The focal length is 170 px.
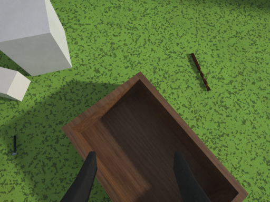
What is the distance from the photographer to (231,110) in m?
0.240

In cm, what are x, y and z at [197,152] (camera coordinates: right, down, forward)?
(7.1, 5.9, 19.2)

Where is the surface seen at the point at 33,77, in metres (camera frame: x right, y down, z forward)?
(-0.140, -0.033, 0.236)

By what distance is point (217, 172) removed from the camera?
0.596 feet

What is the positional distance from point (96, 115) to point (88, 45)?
0.119 meters

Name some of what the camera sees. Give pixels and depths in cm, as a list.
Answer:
- cube (12, 84): 20.3 cm
- block (33, 36): 17.1 cm
- bolt (14, 146): 20.5 cm
- tray (146, 147): 21.5 cm

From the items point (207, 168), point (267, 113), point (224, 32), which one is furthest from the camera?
point (224, 32)

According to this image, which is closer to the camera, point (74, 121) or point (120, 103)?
point (74, 121)

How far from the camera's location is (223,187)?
19.4 cm

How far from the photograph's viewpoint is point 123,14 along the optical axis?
0.277 meters

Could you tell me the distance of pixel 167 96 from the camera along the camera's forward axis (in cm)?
24.0

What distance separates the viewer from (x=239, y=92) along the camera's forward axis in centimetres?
24.9

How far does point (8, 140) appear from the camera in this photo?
21.1 cm

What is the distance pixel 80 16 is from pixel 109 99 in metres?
0.167

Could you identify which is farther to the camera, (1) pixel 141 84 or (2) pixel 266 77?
(2) pixel 266 77

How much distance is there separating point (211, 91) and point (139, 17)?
162mm

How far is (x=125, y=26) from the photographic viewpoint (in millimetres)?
270

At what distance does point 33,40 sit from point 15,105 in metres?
0.099
